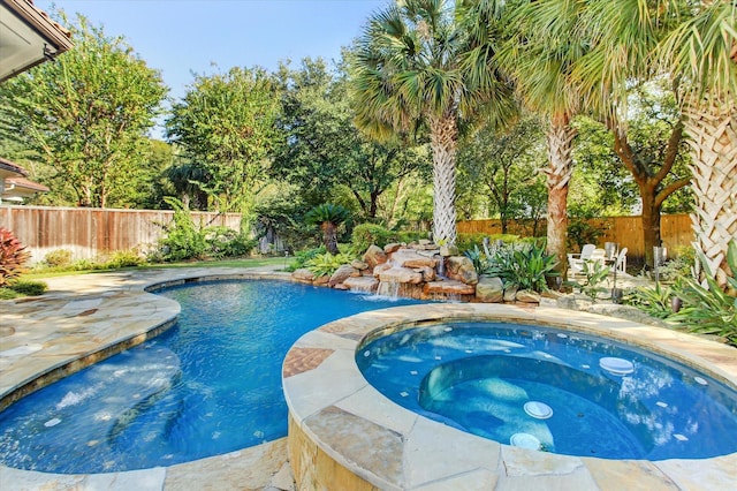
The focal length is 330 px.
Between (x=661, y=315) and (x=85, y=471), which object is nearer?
(x=85, y=471)

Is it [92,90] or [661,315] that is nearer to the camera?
[661,315]

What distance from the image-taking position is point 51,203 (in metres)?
19.1

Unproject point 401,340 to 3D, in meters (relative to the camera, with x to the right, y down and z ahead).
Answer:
(0.47, 1.36, 4.77)

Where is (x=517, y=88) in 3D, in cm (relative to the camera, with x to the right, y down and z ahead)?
(319, -336, 711)

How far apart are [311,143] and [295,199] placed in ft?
10.2

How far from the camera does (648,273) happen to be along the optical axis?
9484 mm

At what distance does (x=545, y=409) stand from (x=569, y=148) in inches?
250

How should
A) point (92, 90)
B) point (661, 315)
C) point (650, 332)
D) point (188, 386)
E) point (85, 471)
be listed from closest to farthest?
point (85, 471) → point (188, 386) → point (650, 332) → point (661, 315) → point (92, 90)

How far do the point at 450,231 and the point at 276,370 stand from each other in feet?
21.6

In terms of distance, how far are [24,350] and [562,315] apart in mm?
7455

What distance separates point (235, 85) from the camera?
17203mm

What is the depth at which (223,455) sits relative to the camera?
2506 mm

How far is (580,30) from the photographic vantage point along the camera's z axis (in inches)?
214

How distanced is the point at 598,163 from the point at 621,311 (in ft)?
36.1

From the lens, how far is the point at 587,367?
13.3 feet

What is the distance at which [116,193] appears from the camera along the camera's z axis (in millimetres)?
15109

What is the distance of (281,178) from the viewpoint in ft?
60.0

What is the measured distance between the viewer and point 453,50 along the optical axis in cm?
855

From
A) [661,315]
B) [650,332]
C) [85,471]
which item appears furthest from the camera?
[661,315]

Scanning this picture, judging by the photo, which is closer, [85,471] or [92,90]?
[85,471]

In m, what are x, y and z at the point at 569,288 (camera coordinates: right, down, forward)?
(4.65, 1.00, 7.70)

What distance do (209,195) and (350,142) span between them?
800cm
